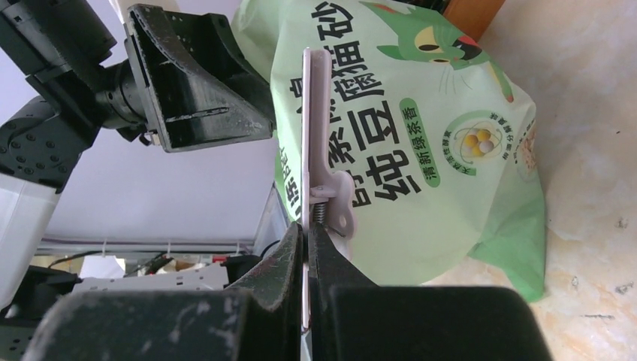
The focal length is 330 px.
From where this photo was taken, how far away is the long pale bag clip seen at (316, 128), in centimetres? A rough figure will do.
14 cm
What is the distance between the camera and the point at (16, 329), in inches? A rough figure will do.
14 in
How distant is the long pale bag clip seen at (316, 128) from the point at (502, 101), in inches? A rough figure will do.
5 in
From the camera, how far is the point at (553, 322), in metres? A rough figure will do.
0.22 m
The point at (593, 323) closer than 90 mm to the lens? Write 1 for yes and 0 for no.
0
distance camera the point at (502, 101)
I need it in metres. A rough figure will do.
0.19 m
